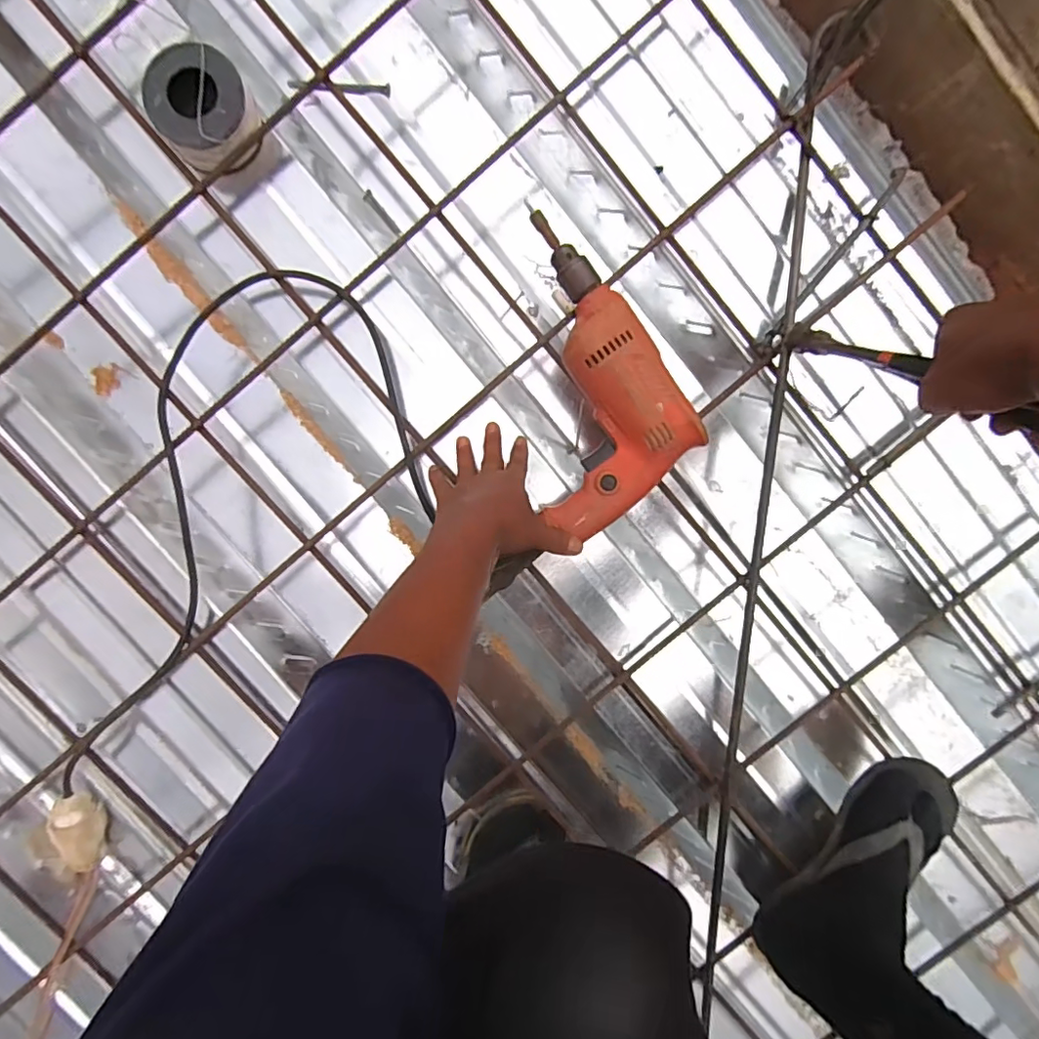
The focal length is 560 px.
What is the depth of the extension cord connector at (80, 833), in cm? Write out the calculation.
Endpoints: (77, 792), (77, 875)
Real size ≈ 8.8 cm
Apparent size = 875 - 792 = 83 px
Distance from the camera = focal length * real size / apparent size = 560 * 8.8 / 83 = 59.4 cm
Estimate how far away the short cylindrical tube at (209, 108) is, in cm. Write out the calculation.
Endpoints: (163, 48), (238, 172)
Real size ≈ 12.8 cm
Apparent size = sqrt((238 - 163)^2 + (172 - 48)^2) = 145 px
Distance from the camera = focal length * real size / apparent size = 560 * 12.8 / 145 = 49.4 cm
